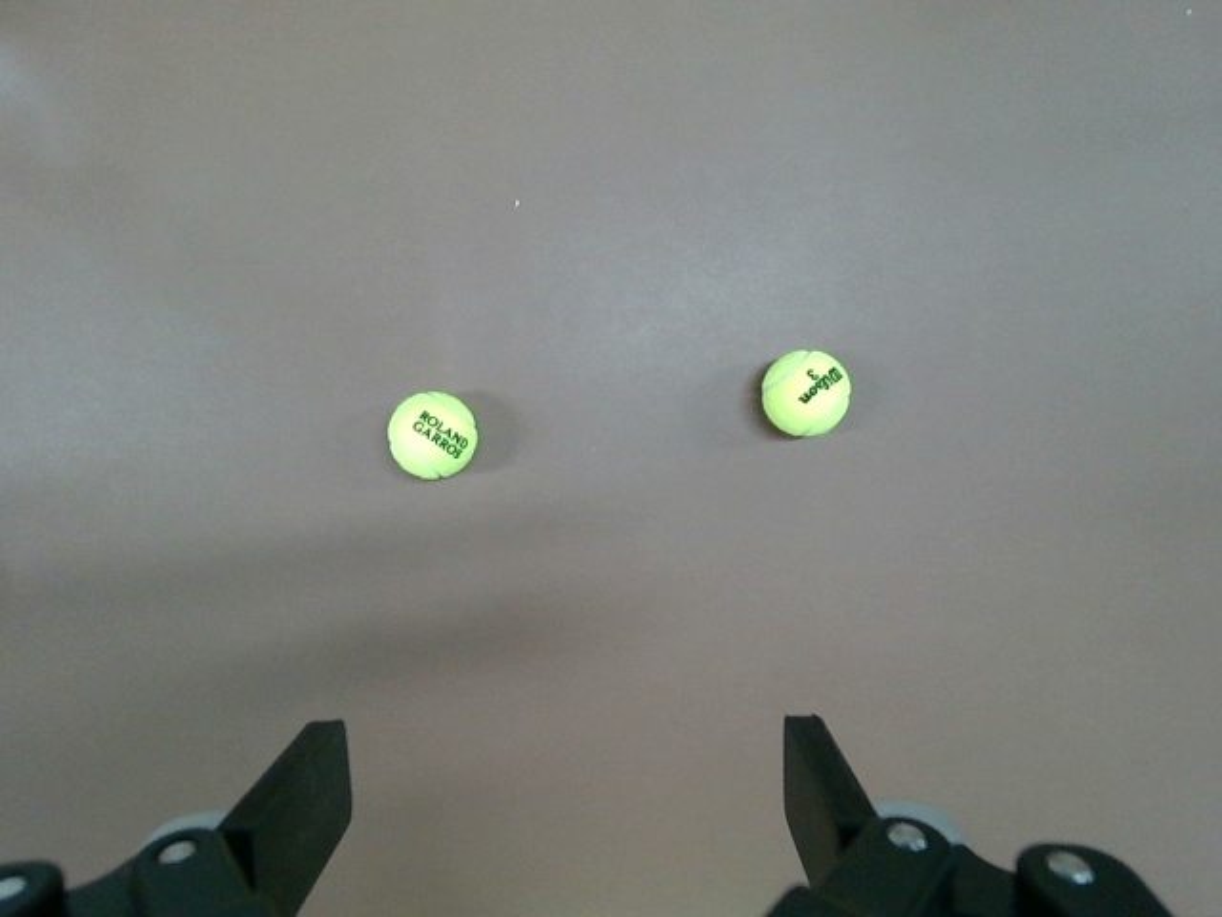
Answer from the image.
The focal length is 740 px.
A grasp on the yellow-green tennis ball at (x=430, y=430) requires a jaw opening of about 2.6 inches.
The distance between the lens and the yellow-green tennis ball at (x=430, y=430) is 21.8 inches.
